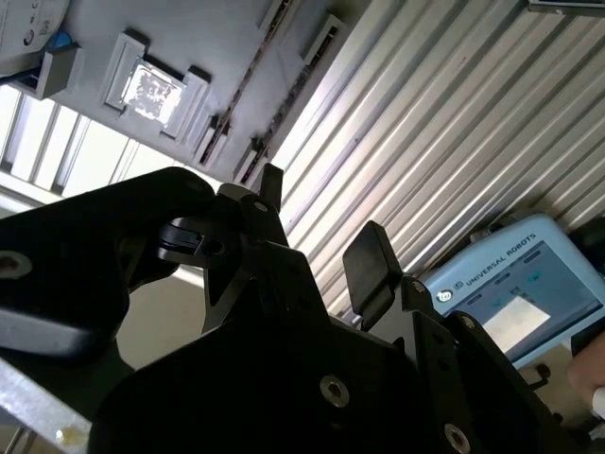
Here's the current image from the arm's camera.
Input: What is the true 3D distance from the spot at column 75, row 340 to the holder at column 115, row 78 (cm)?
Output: 25.7 centimeters.
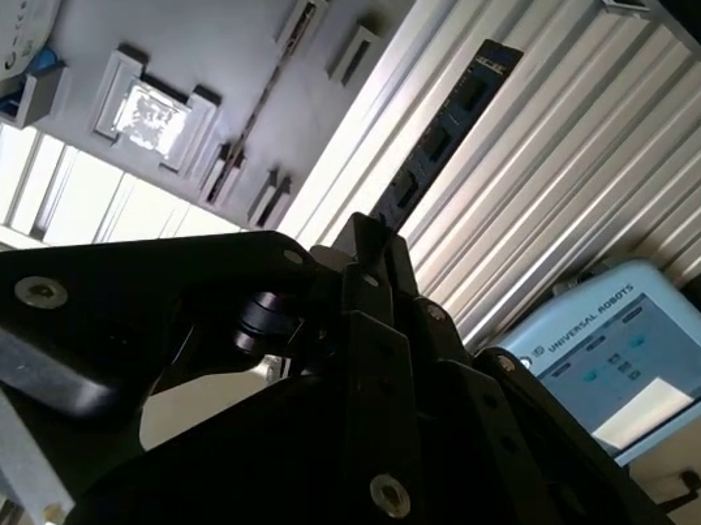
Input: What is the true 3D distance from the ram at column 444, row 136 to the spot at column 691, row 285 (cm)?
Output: 39.8 centimeters.
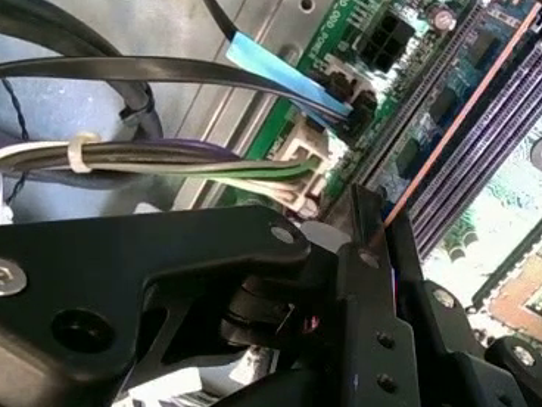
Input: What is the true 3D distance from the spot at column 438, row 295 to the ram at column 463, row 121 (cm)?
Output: 6.7 centimeters.
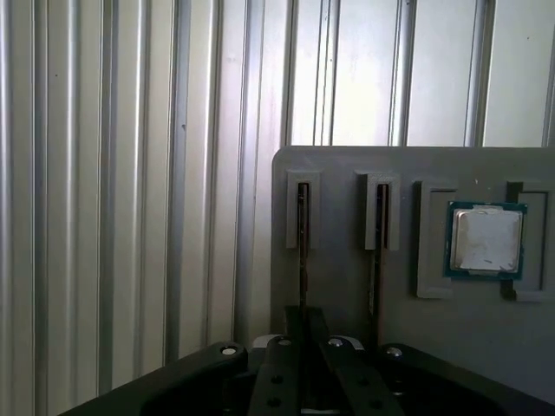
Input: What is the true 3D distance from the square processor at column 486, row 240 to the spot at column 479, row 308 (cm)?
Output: 3.9 centimeters.
